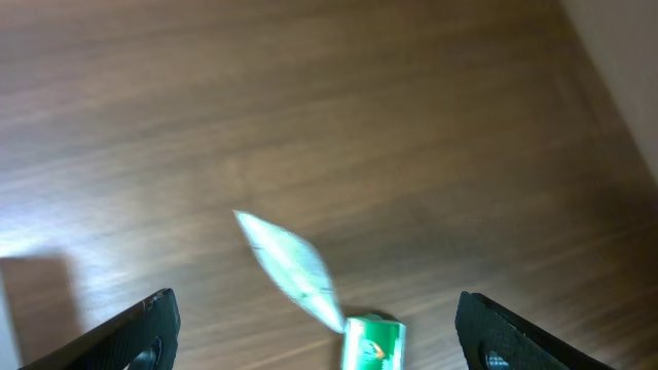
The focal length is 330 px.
The off-center distance of the blurred tube seen at (x=293, y=269) from the gripper centerline is 36 millimeters to the left.
Along the gripper's pointing direction, the blurred tube seen at (x=293, y=269) lies ahead of the fingertips by 217 millimeters.
